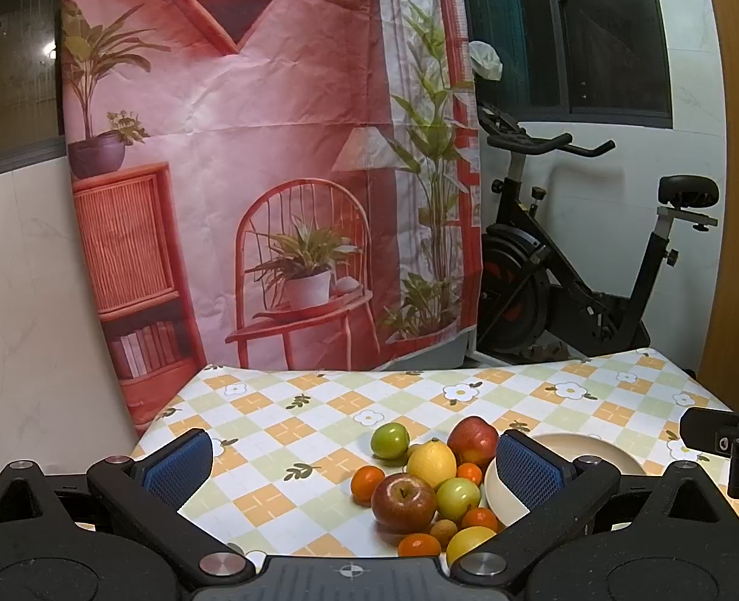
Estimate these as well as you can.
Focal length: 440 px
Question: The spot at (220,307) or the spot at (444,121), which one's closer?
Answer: the spot at (220,307)

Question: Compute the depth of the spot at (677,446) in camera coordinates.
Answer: 18.5 in

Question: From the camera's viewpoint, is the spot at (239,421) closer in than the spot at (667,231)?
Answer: yes

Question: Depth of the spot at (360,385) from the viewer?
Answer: 28.2 in

